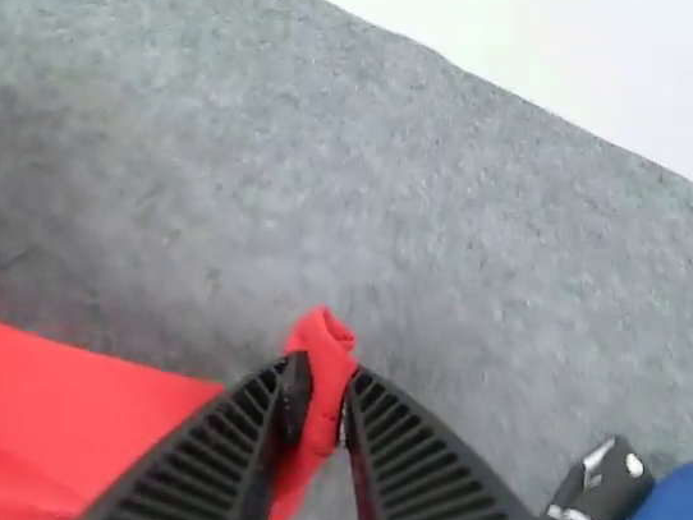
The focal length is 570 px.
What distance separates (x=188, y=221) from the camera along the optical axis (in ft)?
0.94

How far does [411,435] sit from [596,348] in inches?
11.08

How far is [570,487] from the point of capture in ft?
0.95

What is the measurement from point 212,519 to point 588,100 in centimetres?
40.9

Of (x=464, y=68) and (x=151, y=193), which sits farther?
(x=464, y=68)

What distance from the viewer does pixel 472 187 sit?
0.36m

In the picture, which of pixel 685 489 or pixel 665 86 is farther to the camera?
pixel 665 86

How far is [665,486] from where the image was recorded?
277 millimetres

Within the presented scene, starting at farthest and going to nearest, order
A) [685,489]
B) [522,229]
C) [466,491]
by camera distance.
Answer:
[522,229], [685,489], [466,491]

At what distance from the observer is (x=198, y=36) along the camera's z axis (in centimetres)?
33.5

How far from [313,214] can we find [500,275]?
0.387ft

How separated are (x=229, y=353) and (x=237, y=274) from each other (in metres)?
0.04

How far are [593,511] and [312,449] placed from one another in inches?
8.23

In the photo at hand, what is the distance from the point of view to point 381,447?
10.2 cm

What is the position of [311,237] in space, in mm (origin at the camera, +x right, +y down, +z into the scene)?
(-19, -12, 306)

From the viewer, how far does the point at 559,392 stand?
12.67 inches

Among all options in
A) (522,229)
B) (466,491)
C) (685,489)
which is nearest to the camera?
(466,491)

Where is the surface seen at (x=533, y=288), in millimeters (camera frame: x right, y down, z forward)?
(113, 17, 346)

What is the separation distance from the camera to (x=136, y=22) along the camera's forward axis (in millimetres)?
324

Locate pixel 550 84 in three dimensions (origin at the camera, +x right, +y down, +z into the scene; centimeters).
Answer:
(14.5, -12.4, 40.9)

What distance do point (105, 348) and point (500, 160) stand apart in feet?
0.87

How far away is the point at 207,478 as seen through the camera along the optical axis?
0.300 feet

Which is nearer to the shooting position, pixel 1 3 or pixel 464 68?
pixel 1 3
